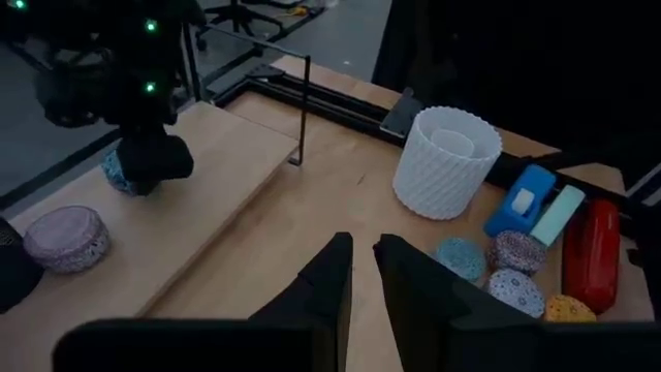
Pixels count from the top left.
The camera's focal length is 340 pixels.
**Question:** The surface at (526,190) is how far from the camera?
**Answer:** approx. 47.5 centimeters

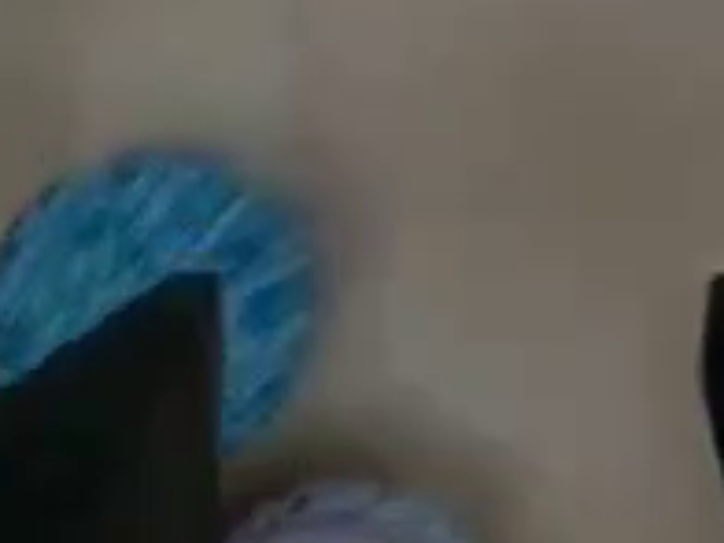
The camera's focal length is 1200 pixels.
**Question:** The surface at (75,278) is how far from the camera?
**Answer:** approx. 21.8 centimeters

